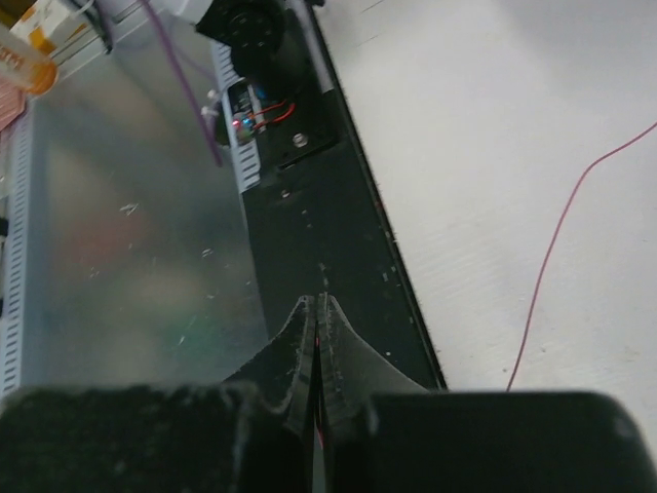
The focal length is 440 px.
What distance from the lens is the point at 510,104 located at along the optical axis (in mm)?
370

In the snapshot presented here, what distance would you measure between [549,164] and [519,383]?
166mm

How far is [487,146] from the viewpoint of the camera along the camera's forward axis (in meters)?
0.366

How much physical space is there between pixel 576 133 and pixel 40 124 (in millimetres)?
716

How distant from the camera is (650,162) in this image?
1.028ft

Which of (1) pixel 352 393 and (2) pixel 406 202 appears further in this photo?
(2) pixel 406 202

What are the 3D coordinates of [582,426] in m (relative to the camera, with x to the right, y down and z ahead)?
(0.018, 0.013, 0.031)

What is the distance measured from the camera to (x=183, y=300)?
0.446m

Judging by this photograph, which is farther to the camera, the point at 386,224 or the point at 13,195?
the point at 13,195

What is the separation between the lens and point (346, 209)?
403mm

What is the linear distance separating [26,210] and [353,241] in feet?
1.636

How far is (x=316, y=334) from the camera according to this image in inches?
4.13

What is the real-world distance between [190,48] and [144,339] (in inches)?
14.64

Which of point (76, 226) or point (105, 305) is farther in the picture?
point (76, 226)

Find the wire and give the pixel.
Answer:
[583,175]

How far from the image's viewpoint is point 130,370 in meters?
0.444

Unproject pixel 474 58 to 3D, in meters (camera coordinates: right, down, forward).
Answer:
(0.131, -0.169, 0.398)

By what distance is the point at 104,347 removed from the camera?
46.9cm
